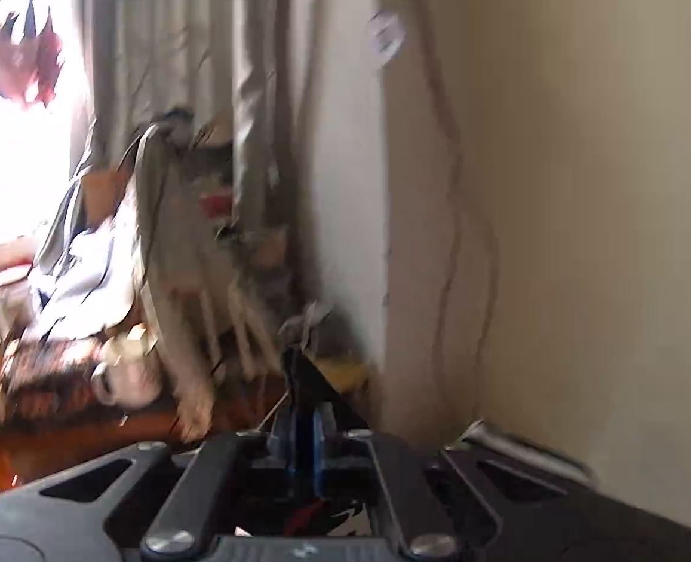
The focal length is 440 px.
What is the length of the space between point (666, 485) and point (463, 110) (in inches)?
21.72

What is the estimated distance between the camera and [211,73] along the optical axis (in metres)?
2.026

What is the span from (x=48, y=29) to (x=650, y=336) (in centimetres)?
288.6

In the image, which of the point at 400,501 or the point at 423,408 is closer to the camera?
the point at 400,501

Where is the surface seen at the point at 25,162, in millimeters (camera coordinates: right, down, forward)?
(-1851, -745, 2063)

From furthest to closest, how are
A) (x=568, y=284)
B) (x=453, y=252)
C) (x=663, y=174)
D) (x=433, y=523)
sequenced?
(x=453, y=252)
(x=568, y=284)
(x=663, y=174)
(x=433, y=523)

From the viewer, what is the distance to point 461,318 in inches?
26.53

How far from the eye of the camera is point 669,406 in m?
0.332

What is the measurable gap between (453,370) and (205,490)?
26.18 inches

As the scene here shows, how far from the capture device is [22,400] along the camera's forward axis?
63.9 centimetres

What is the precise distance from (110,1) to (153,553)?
266.1cm

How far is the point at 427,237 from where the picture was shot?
0.630m

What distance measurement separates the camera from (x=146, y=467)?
0.232 feet

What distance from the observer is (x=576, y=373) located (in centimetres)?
46.1

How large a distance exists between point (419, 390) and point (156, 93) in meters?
2.047

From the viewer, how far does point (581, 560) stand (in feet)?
0.162

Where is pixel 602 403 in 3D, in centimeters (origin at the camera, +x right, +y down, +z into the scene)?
(28.7, 12.8, 41.8)

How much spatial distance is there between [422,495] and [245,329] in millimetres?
728

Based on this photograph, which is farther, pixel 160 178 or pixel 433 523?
pixel 160 178

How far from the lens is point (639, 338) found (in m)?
0.373

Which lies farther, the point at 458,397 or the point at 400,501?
the point at 458,397

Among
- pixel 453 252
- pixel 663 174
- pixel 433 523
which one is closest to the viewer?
pixel 433 523

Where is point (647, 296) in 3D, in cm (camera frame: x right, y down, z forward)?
(29.6, 0.9, 36.2)
